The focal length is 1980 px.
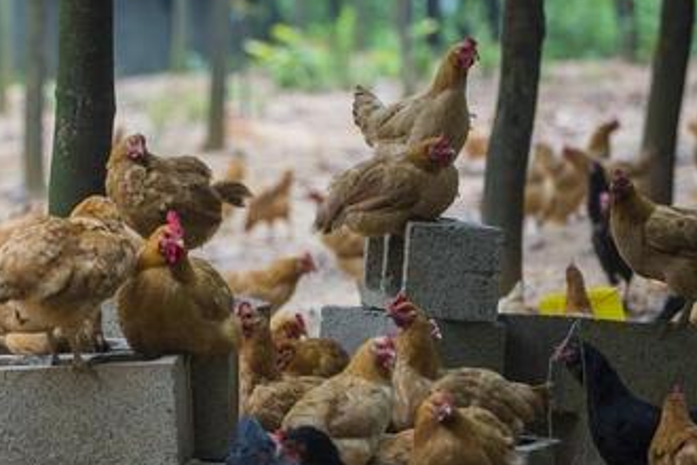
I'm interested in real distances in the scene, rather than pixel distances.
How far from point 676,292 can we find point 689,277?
12.3 inches

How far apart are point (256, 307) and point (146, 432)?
6.23 feet

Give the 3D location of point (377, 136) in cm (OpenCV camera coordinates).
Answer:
(16, -53, 1099)

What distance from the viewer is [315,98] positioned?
3069cm

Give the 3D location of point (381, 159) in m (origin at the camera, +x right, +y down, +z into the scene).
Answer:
(0.16, -0.37, 9.99)

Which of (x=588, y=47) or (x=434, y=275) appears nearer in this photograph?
(x=434, y=275)

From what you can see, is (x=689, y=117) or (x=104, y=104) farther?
(x=689, y=117)

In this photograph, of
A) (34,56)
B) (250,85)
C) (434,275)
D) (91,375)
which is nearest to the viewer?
(91,375)

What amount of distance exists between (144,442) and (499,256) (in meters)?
2.35

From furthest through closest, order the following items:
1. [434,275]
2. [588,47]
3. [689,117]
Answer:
[588,47] → [689,117] → [434,275]

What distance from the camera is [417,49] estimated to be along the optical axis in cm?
3192

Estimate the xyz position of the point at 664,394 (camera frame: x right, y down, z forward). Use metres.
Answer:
(1.58, 0.81, 10.00)

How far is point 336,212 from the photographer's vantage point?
10.0 m

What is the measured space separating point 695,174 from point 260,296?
9296 millimetres

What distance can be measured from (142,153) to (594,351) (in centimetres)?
253

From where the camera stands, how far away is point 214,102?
24.7 m

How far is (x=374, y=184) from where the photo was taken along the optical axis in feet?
32.2

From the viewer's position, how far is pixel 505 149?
42.5 feet

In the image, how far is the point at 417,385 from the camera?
8850 millimetres

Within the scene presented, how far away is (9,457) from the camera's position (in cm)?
797

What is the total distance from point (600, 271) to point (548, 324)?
23.8 ft

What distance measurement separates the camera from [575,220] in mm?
19915

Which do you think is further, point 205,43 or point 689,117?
point 205,43
